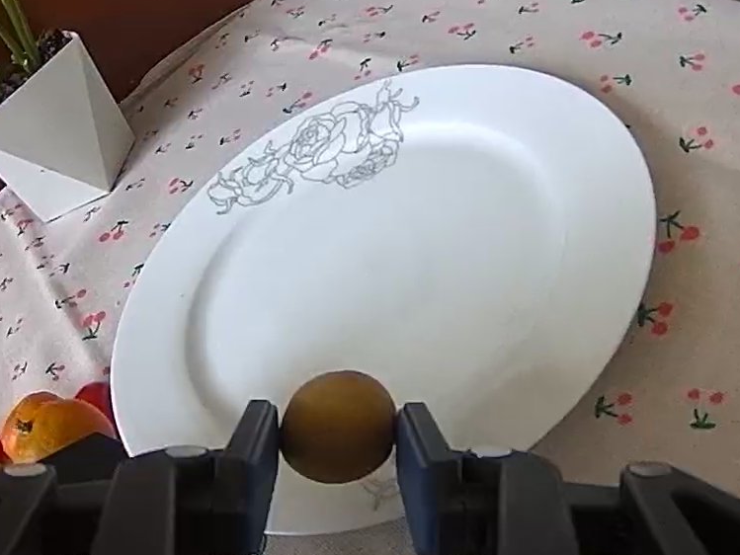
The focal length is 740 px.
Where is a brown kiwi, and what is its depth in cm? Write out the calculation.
Location: (340, 425)
Edge pixels: (338, 371), (338, 484)
Size in the image = 484 - 371 = 113 px
True size: about 2.2 cm
Distance from the camera = focal length * true size / size in the image = 740 * 2.2 / 113 = 14.4 cm
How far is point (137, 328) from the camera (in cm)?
28.7
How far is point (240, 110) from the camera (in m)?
0.41
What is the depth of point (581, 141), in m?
0.24
